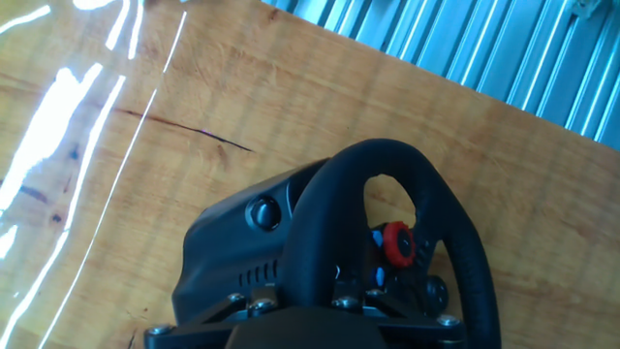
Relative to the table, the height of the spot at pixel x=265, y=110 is 0.0 cm.
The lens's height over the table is 50.4 cm.
